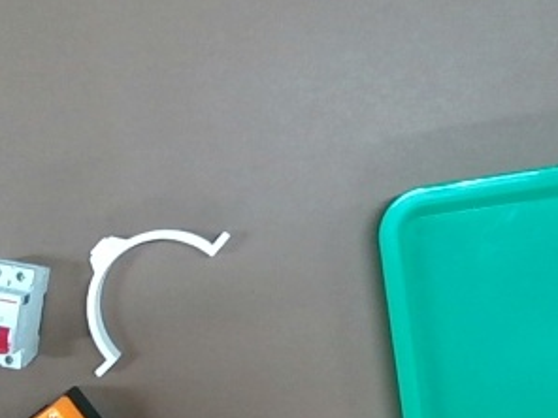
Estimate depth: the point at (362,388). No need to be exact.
0.58 metres.
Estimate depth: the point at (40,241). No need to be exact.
0.57 metres.
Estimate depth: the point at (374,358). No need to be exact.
0.58 metres.
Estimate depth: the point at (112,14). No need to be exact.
0.57 metres.
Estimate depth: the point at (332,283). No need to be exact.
0.58 metres.
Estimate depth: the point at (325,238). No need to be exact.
0.57 metres.
